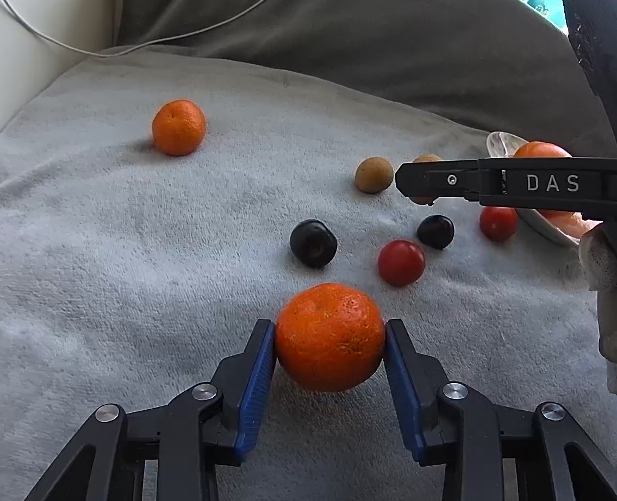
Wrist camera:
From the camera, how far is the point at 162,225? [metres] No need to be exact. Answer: 0.16 metres
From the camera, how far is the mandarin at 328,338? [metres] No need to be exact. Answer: 0.10 metres
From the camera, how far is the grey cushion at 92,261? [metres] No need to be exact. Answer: 0.13 metres
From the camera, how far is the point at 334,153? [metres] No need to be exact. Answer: 0.24 metres
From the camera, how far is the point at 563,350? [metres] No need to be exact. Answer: 0.17 metres
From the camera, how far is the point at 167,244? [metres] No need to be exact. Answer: 0.15 metres
